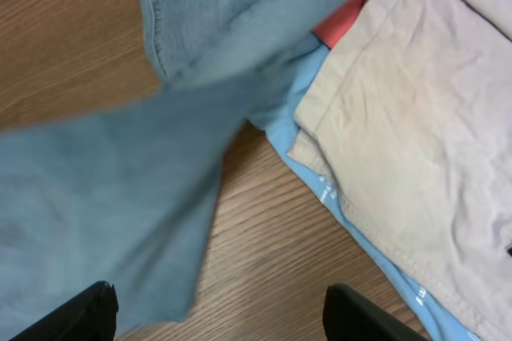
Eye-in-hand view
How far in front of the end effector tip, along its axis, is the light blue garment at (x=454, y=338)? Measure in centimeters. 12.7cm.
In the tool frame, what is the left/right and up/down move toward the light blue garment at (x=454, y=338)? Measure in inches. 7.9in to the right, then 6.6in down.
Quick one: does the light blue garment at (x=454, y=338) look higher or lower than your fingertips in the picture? Lower.
